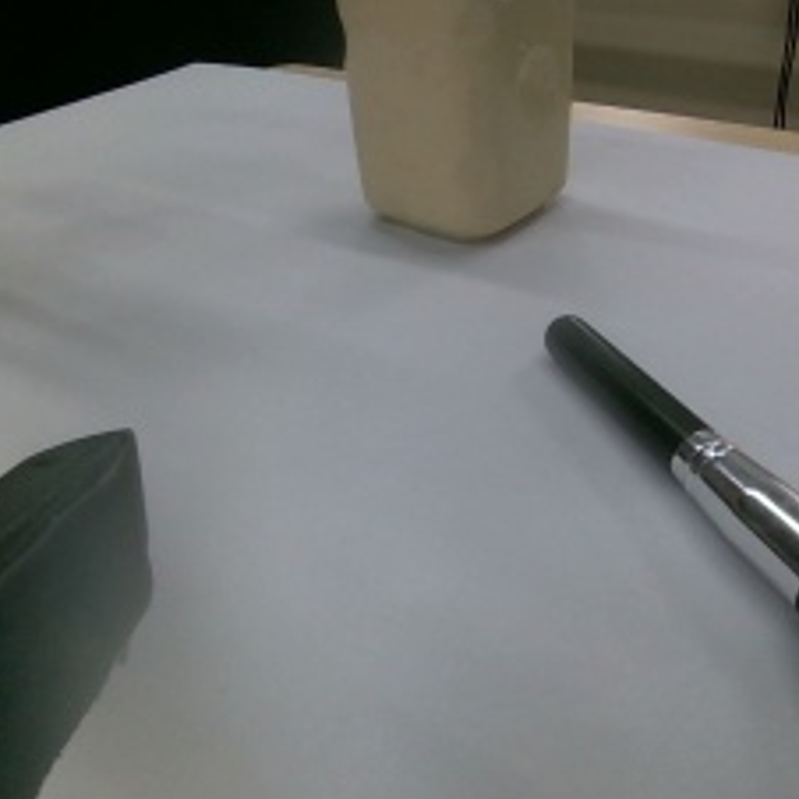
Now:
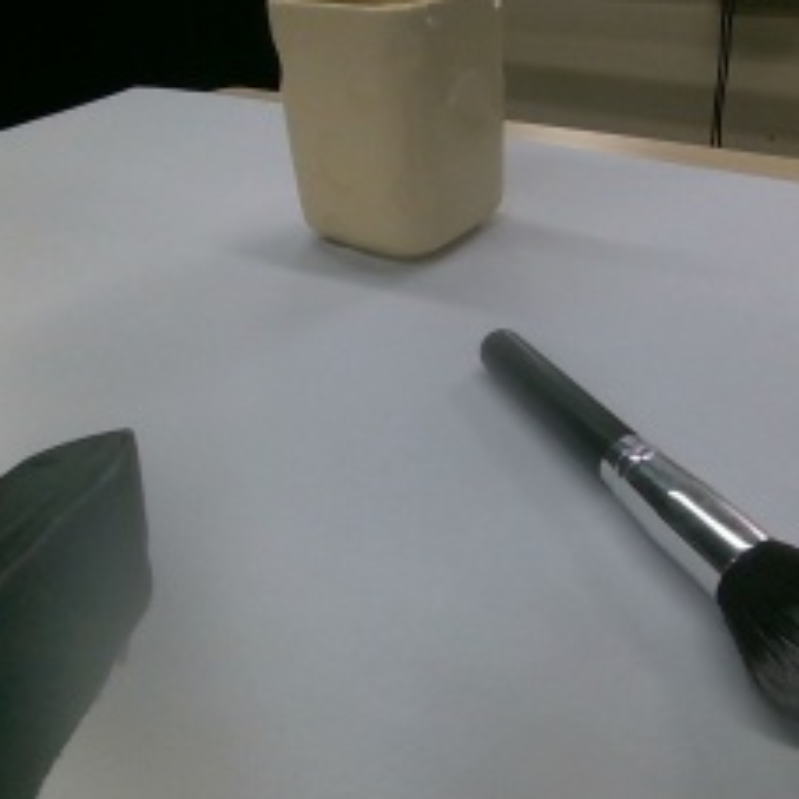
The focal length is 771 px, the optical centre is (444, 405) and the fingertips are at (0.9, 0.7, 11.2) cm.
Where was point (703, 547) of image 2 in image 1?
[783, 550]
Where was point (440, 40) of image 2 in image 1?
[511, 15]
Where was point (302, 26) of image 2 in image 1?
[370, 0]
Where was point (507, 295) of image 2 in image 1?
[571, 279]
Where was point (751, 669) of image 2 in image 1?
out of view
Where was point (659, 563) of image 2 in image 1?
[734, 566]
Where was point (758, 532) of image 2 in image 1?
out of view
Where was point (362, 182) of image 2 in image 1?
[425, 161]
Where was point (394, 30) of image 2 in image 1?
[465, 4]
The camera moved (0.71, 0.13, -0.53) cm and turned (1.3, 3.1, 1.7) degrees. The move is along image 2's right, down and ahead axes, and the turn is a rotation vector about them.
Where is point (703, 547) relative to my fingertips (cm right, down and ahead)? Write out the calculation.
In image 1: (783, 550)
Lens distortion: small
Corrected for the turn = (783, 550) rotated by (-1.3, -3.1, -1.7) degrees = (740, 555)
Parallax in x = 740 - 703 = 37 px
Pixels from centre = 740 - 444 = 296 px
Depth = (focal length * move right - pixels from centre * move ahead) / parallax = (771 * 0.71 - 296 * (-0.53)) / 37 = (547.41 - (-156.88)) / 37 = 704.29 / 37 = 19.0 cm
Right of the camera = (x - centre x) * depth / focal length = (703 - 444) * 19.0 / 771 = 6.4 cm
Down from the camera = (y - centre y) * depth / focal length = (547 - 405) * 19.0 / 771 = 3.5 cm
From the fingertips = (right, down, depth) - fingertips = (6.4, 3.5, 19.0) - (0.9, 0.7, 11.2) = (5.5, 2.8, 7.8) cm
Would closing now pinch that exact spot? no
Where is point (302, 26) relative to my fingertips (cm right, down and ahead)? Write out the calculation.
In image 1: (370, 0)
Lens distortion: small
Corrected for the turn = (370, 0) rotated by (-1.3, -3.1, -1.7) degrees = (317, 22)
Parallax in x = 317 - 302 = 15 px
Pixels from centre = 317 - 444 = -127 px
Depth = (focal length * move right - pixels from centre * move ahead) / parallax = (771 * 0.71 - (-127) * (-0.53)) / 15 = (547.41 - 67.31) / 15 = 480.1 / 15 = 32.0 cm
Right of the camera = (x - centre x) * depth / focal length = (302 - 444) * 32.0 / 771 = -5.9 cm
Down from the camera = (y - centre y) * depth / focal length = (26 - 405) * 32.0 / 771 = -15.7 cm
From the fingertips = (right, down, depth) - fingertips = (-5.9, -15.7, 32.0) - (0.9, 0.7, 11.2) = (-6.8, -16.4, 20.8) cm
Would closing now pinch that exact spot? no
